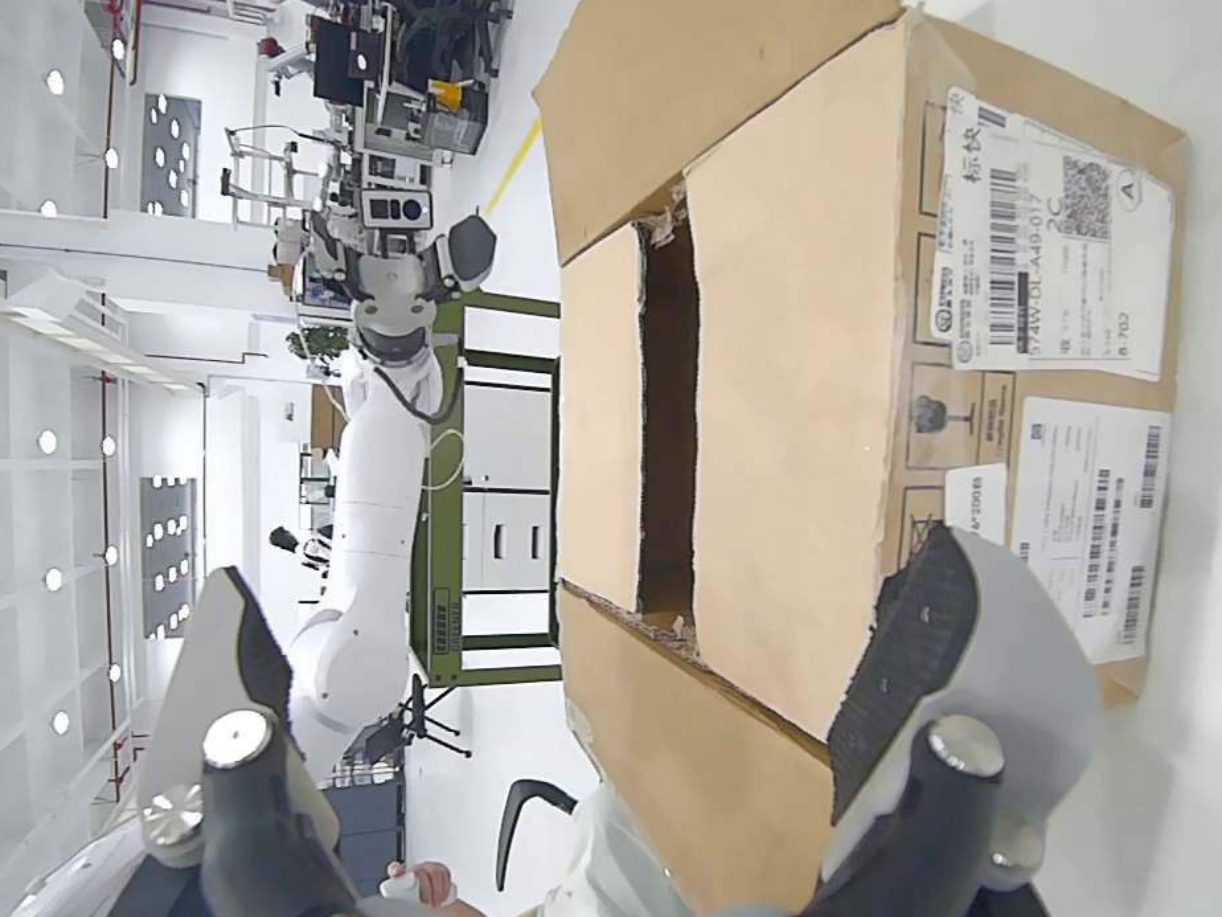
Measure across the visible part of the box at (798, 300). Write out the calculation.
Physical span ≈ 32.9 cm
Edges: (564, 300), (1179, 300)
Span in the image = 1179 − 564 = 615 px
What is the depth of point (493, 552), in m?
2.123
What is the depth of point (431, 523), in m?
1.003
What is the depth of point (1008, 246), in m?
0.196
